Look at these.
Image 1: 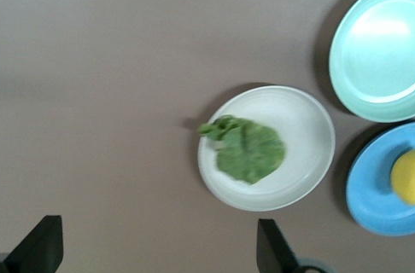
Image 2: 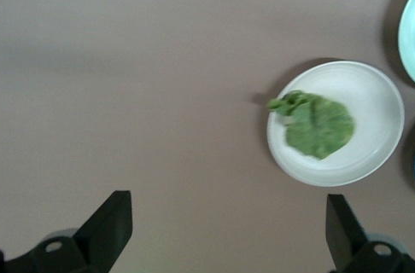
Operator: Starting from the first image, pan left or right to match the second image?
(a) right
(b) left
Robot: b
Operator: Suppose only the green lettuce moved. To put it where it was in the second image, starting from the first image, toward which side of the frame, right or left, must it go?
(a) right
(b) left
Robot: a
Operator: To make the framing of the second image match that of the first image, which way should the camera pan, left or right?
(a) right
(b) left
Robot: a
